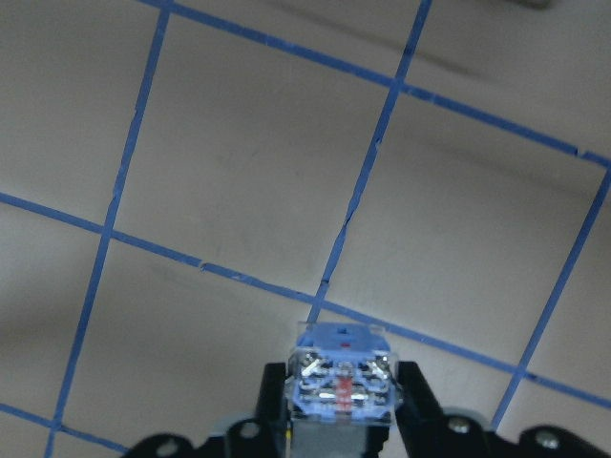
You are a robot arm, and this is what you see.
Q: Need depth of pixel (586, 396) from the camera.
A: 49.7cm
Q: How far away does pixel (244, 256) sit from the point where this was shot?
A: 47.5cm
Q: If you measured straight from pixel (41, 383) to pixel (371, 288) with a ruler, what would you get?
A: 39.3cm
Q: what depth is pixel (41, 383) at
A: 50.5cm
Q: Say whether pixel (371, 288) sits closer to the lens than pixel (286, 372) does. Write 1 for yes and 0 for no.
A: 0
Q: Give me the depth of pixel (585, 57).
A: 43.4cm
